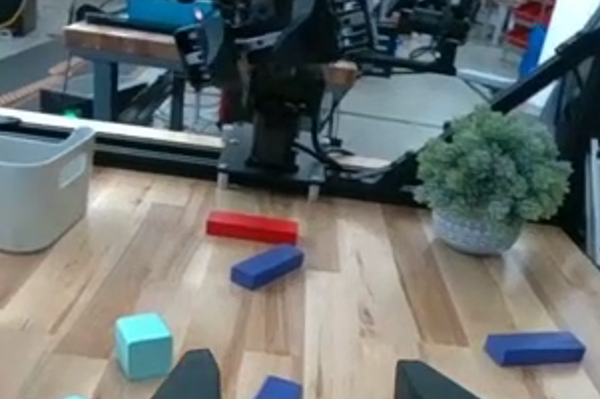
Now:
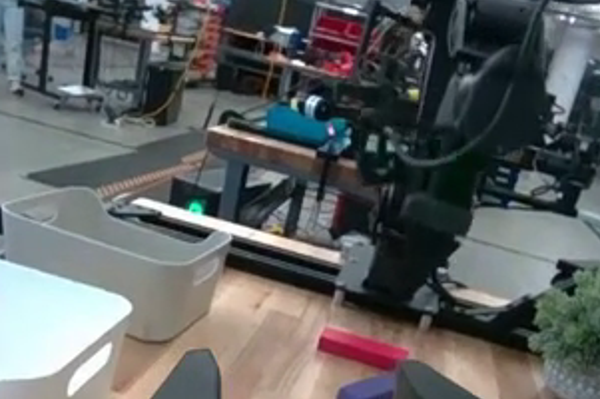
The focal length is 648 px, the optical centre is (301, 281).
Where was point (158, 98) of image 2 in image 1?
[9, 5]
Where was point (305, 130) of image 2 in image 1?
[171, 17]
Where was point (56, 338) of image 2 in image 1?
out of view
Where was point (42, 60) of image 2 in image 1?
out of view
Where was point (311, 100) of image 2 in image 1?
out of view
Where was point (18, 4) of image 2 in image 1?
out of view
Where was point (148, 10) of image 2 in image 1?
out of view
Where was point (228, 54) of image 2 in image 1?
out of view
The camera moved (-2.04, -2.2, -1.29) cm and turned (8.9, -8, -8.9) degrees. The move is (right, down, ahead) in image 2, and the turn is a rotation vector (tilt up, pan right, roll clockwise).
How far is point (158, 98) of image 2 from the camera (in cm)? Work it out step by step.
Match in image 1: (9, 5)
Lens distortion: small
Without the rotation = (9, 5) rotated by (-8.9, 8, 8.9) degrees = (158, 96)
Shift in y = 96 − 98 = -2 px, too small to triangulate
Depth by eye ≈ 487.2 cm
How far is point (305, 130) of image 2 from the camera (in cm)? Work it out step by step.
Match in image 1: (171, 17)
Lens distortion: small
Without the rotation = (171, 17) rotated by (-8.9, 8, 8.9) degrees = (299, 122)
Shift in y = 122 − 130 = -8 px, too small to triangulate
Depth by eye ≈ 188.1 cm
